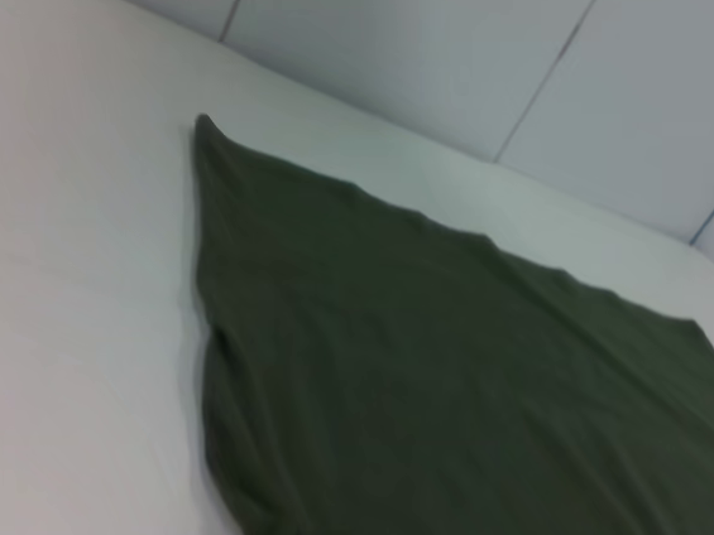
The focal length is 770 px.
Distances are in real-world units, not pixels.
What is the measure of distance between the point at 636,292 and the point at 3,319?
0.650 m

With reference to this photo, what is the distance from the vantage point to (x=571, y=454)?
16.35 inches

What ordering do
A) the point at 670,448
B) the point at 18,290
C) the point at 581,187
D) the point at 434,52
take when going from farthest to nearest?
the point at 581,187, the point at 434,52, the point at 670,448, the point at 18,290

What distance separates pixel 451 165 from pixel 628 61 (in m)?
0.292

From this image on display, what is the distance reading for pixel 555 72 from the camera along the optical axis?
0.982m

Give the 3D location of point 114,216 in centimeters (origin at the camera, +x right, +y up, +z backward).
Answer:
(-12.9, 2.7, -40.5)

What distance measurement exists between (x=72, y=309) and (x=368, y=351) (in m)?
0.156

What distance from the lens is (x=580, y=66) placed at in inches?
38.79

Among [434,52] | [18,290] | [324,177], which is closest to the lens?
[18,290]

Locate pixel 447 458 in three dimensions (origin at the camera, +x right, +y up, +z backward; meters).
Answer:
(0.042, -0.088, -0.355)

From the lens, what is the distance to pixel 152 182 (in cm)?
46.5

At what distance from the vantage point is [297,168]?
0.606 metres

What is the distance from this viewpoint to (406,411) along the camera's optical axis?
37.2cm

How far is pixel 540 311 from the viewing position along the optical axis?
1.951 ft

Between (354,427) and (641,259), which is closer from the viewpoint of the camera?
(354,427)

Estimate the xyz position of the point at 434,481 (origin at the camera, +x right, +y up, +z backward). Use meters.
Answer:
(0.033, -0.092, -0.333)

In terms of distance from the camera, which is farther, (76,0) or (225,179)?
(76,0)

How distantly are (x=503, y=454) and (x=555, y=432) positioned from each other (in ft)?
0.201

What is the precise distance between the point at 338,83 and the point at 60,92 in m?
0.452

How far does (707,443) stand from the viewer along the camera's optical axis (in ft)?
1.714

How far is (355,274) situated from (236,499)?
0.239 meters

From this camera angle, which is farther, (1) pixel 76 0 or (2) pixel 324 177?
(1) pixel 76 0

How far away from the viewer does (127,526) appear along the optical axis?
235mm
